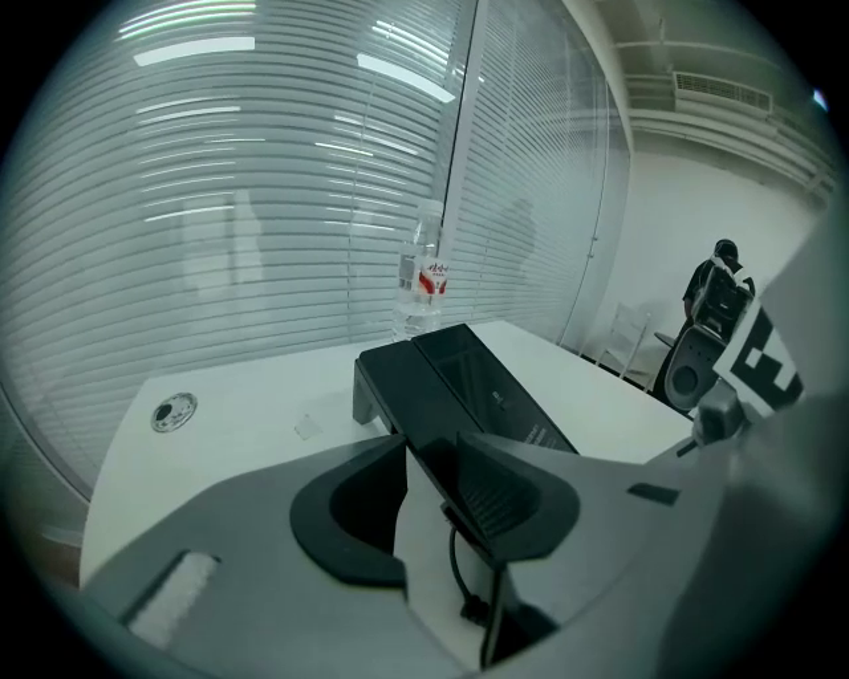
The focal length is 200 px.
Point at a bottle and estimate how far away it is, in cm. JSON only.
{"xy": [422, 275], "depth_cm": 23.0}
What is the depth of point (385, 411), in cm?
11.2
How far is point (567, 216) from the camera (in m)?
0.636
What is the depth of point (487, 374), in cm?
14.3
